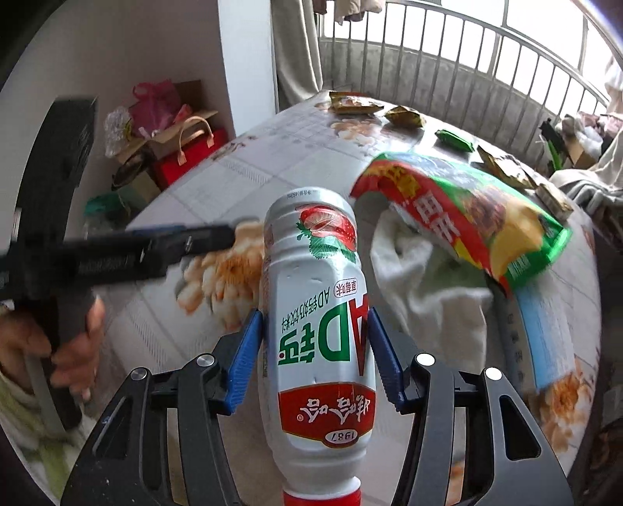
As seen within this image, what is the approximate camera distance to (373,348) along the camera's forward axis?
9.5 cm

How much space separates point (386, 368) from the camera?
79 millimetres

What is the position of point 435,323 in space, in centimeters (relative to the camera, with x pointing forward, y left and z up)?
(14.2, -7.8, -4.5)

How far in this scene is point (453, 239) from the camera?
155mm

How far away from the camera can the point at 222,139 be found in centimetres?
95.1

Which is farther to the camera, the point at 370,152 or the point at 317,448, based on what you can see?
the point at 370,152

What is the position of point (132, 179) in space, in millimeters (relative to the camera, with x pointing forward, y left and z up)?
(741, 771, 319)

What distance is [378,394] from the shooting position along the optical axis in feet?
0.432

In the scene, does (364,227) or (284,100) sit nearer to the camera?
(364,227)

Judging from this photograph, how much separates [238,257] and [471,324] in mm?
187

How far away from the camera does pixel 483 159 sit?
1.020ft

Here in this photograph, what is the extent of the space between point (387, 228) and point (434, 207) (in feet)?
0.145

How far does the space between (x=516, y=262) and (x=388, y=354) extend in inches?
5.30

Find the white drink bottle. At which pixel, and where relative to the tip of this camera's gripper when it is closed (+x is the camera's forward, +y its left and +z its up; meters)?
(315, 295), offset (-0.025, 0.002, 0.019)

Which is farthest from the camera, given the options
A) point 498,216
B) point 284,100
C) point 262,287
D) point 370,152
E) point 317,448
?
point 284,100

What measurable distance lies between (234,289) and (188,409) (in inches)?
5.20

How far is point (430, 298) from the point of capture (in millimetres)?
148

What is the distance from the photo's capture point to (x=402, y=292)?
15.3 centimetres
